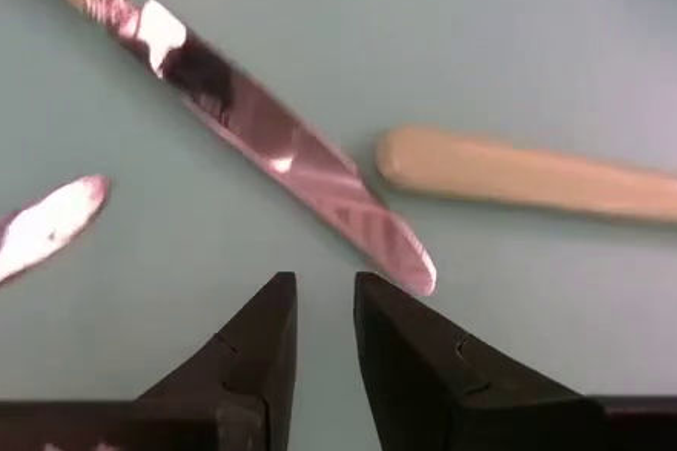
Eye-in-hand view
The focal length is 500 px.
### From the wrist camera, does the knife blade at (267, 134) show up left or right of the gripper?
left

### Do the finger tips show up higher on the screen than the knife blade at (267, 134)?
no

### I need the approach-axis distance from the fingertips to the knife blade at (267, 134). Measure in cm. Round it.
4 cm

